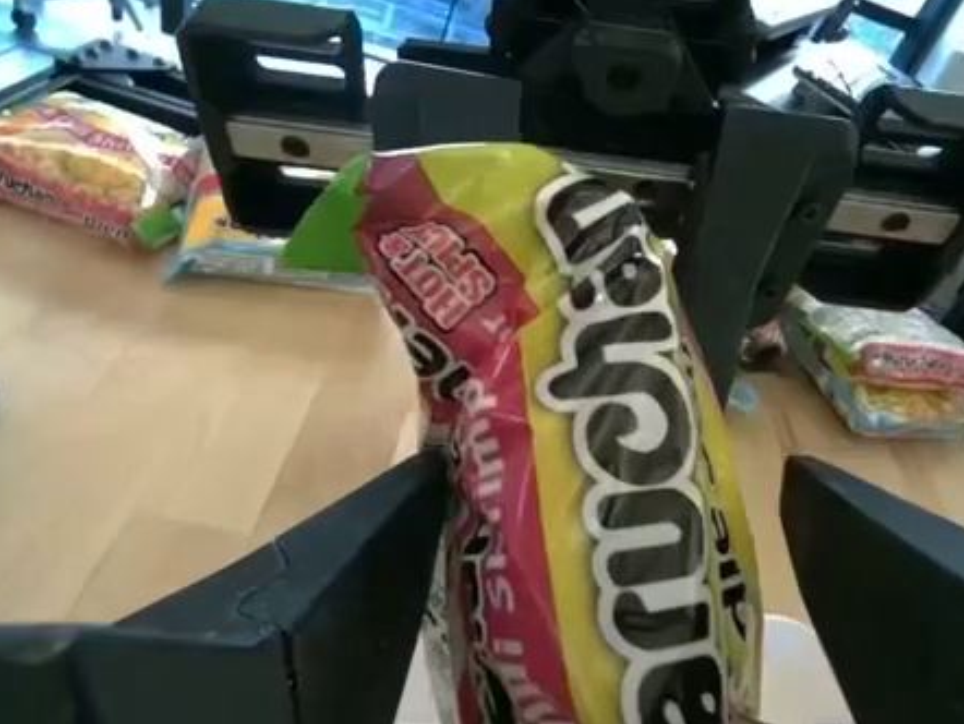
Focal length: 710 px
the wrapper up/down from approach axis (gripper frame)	2.0 centimetres up
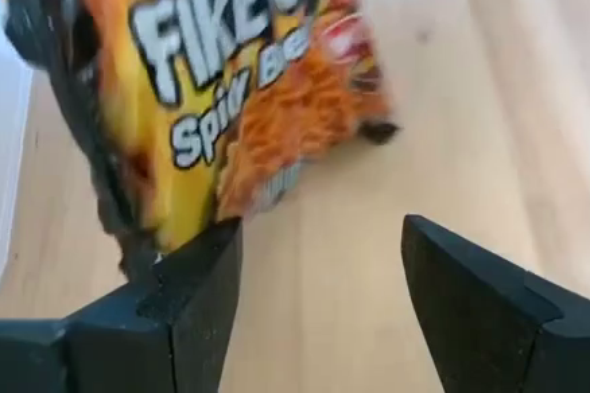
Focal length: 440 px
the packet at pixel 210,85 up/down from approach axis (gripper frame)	3.7 centimetres up
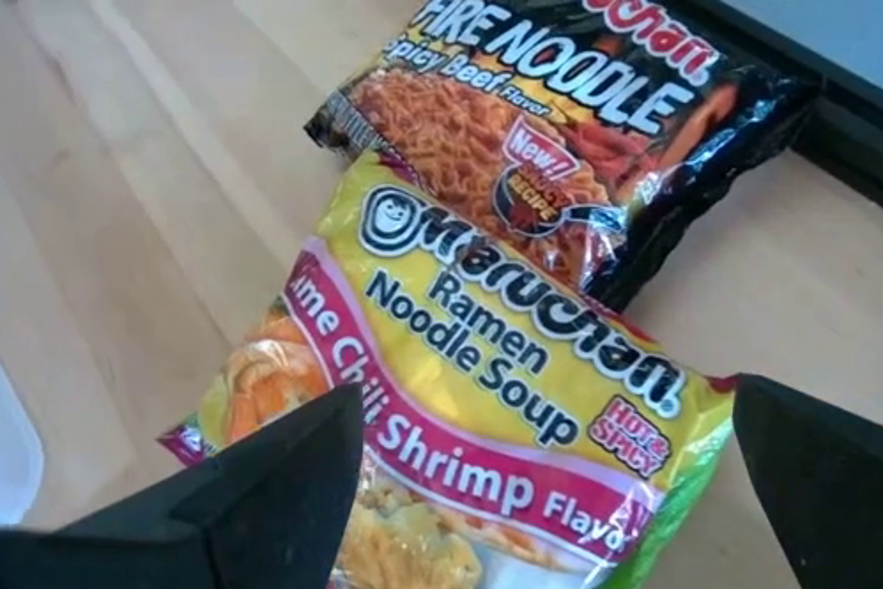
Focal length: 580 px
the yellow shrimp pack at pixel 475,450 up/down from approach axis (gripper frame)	2.4 centimetres down
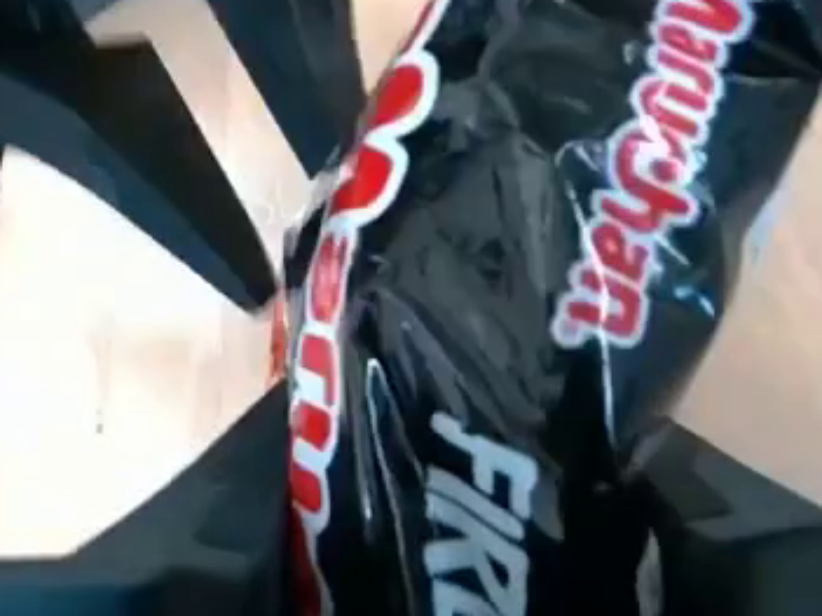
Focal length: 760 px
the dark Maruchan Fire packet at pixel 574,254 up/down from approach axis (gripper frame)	3.5 centimetres up
